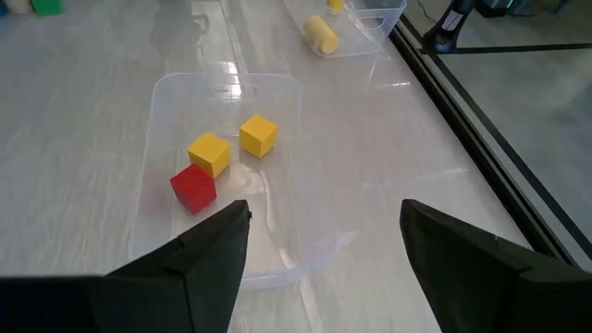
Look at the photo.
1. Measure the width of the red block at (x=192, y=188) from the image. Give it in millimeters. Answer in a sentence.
Measured across, the red block at (x=192, y=188) comes to 34 mm.
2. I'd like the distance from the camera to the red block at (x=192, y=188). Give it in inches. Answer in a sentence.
The estimated depth of the red block at (x=192, y=188) from the camera is 10.7 in.
